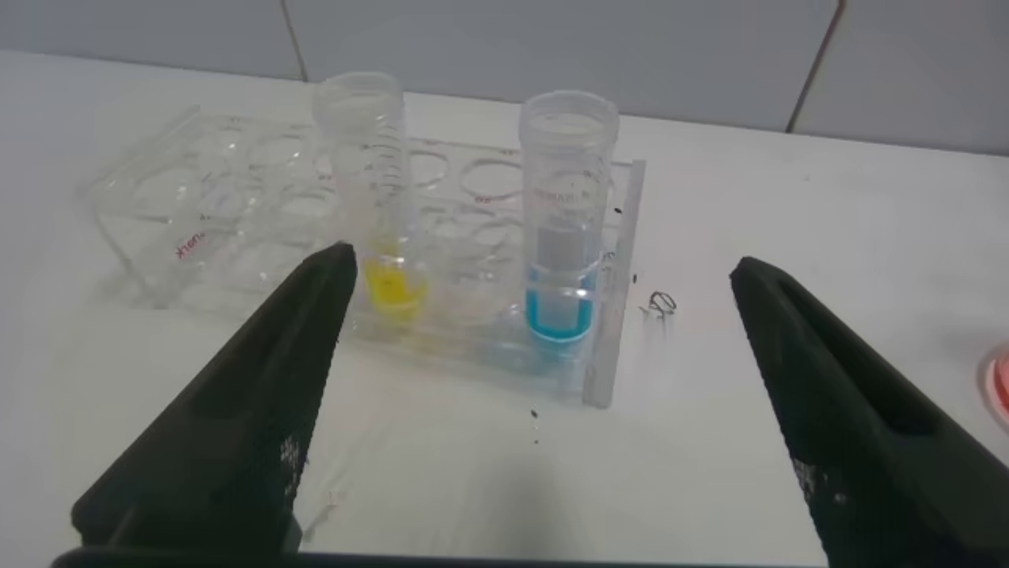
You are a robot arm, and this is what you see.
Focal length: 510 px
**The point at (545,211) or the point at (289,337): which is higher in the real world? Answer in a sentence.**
The point at (289,337) is higher.

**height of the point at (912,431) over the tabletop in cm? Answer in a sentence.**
Its height is 12.8 centimeters.

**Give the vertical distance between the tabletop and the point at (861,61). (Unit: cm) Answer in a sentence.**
It's 5.5 centimeters up.

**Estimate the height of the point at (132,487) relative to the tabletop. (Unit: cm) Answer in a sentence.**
It's 13.7 centimeters up.

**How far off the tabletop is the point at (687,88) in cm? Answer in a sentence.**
Its height is 2.6 centimeters.

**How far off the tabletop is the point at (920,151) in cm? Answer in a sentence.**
Its height is 0.0 centimeters.

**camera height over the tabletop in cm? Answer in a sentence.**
It's 19.9 centimeters up.

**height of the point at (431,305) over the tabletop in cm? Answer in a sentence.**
It's 2.8 centimeters up.

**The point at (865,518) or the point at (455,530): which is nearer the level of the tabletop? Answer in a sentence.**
The point at (455,530) is lower.

